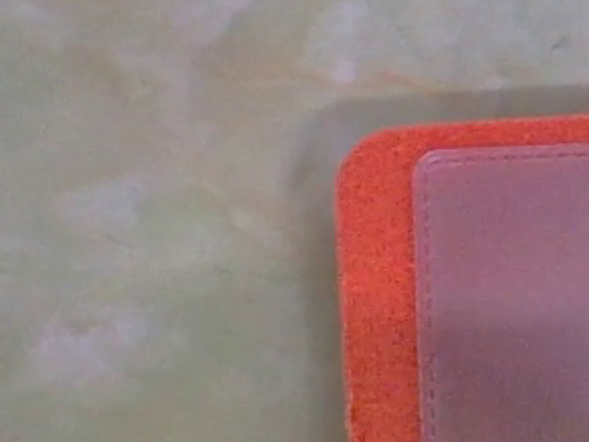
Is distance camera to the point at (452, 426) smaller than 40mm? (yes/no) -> No.
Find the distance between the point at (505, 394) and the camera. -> 100mm.
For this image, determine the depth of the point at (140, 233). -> 102mm.
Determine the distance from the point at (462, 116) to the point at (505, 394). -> 37mm.
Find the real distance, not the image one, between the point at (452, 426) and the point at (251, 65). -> 53mm.
